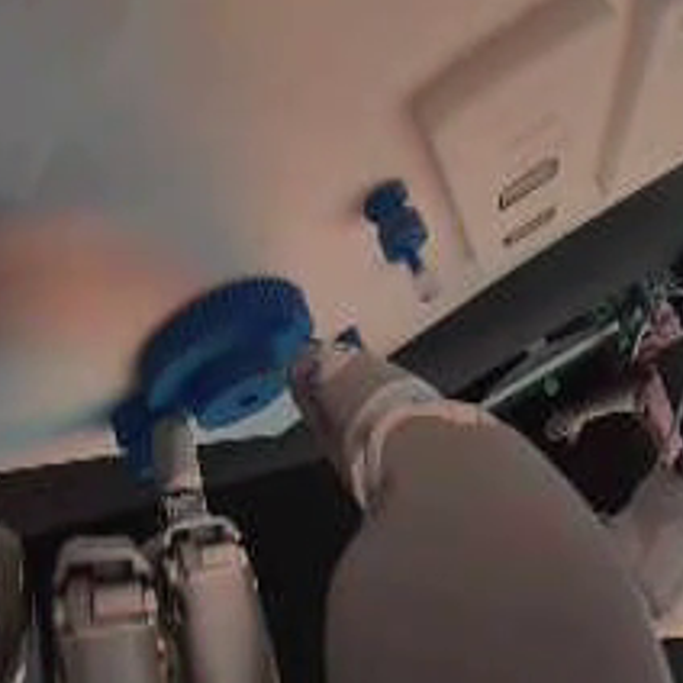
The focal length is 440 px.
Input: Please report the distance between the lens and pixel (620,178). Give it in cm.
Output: 18.6 cm from the camera.
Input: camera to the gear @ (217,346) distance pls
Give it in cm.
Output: 12.7 cm from the camera.
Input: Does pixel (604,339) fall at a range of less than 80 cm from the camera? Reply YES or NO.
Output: NO
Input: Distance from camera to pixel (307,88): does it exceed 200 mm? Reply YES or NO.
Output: NO
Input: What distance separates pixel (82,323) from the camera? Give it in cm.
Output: Maybe 10.1 cm.
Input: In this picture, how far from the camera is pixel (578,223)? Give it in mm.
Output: The camera is 228 mm from pixel (578,223).
